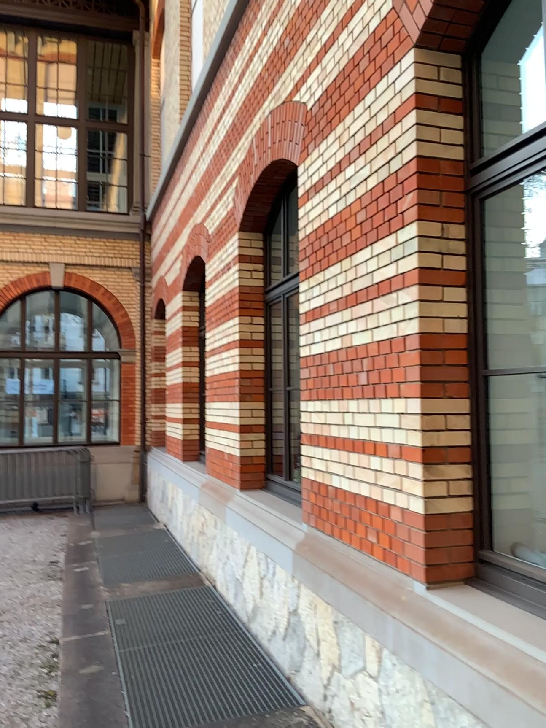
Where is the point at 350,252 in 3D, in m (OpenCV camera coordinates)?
(0.42, -0.60, 3.59)

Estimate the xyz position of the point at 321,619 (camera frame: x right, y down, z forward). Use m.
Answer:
(0.27, 1.39, 3.66)

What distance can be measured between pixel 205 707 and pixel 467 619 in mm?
1933

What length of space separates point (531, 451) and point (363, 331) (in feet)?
3.25

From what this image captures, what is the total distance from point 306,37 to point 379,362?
2.34 meters

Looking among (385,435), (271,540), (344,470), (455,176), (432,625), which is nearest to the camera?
(432,625)

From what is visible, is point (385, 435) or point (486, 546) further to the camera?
point (385, 435)

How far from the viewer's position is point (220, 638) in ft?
15.5

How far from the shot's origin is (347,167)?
11.9 ft

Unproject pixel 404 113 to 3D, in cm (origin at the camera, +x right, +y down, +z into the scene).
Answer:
(60, -115, 306)

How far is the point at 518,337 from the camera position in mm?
3090

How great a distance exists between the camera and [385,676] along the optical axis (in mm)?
2919

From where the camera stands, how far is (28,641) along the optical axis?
4.87m

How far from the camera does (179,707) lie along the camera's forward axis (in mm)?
3742

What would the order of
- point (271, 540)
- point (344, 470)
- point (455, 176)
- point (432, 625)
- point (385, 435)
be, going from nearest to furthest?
1. point (432, 625)
2. point (455, 176)
3. point (385, 435)
4. point (344, 470)
5. point (271, 540)

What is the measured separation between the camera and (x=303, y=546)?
4.13 meters

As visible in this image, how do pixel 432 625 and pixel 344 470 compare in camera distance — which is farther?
pixel 344 470

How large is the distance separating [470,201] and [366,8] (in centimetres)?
126

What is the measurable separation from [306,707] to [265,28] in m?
4.58

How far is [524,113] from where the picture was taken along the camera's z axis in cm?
258

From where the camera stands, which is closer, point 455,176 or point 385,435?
point 455,176

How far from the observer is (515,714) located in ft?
6.86

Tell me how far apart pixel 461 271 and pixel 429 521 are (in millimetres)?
1095
